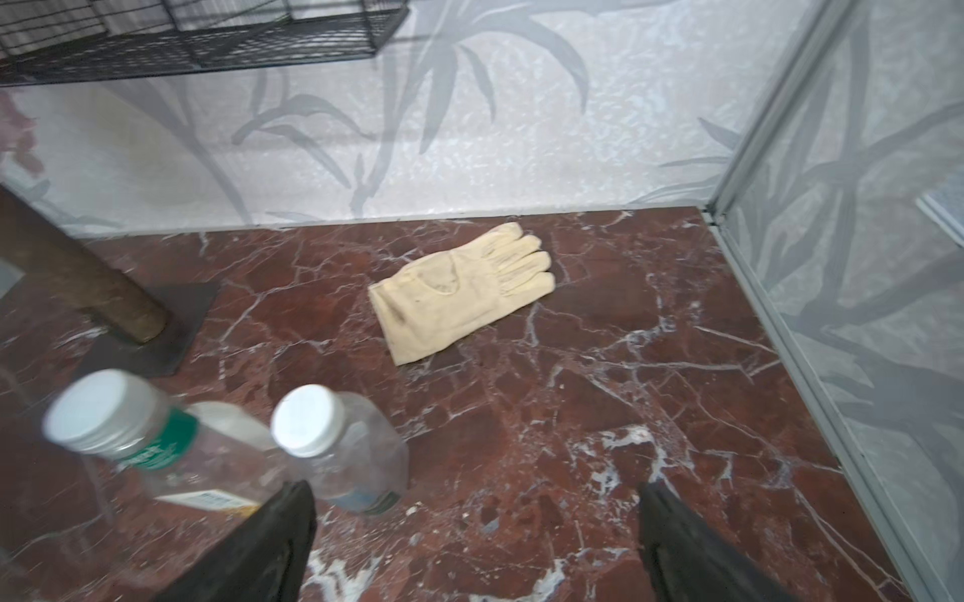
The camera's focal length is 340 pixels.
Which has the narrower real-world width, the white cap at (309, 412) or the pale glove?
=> the white cap
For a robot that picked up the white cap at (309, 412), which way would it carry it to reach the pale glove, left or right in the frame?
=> right
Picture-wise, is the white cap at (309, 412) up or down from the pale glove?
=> down
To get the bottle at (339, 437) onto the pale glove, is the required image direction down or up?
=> up
